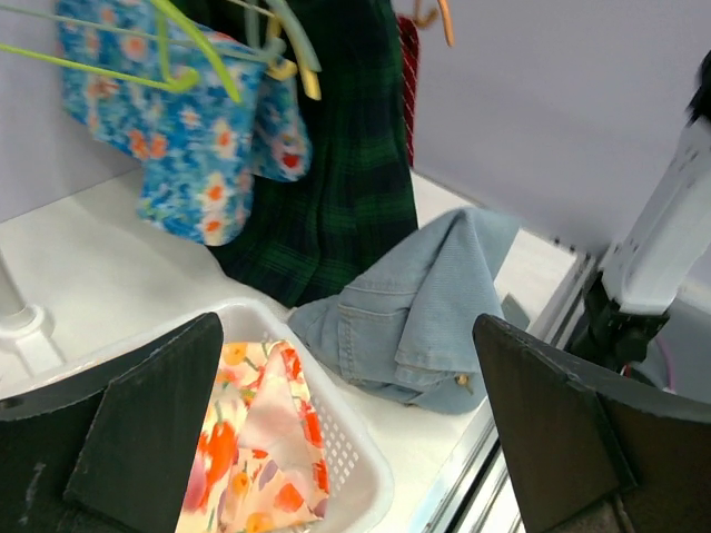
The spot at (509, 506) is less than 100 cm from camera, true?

Yes.

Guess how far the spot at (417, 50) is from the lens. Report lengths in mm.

~566 mm.

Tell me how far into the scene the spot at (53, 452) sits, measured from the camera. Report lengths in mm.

~65 mm.

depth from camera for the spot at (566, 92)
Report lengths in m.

~0.710 m.

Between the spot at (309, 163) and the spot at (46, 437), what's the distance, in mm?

~464 mm.

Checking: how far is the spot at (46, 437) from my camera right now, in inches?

~2.5 in.

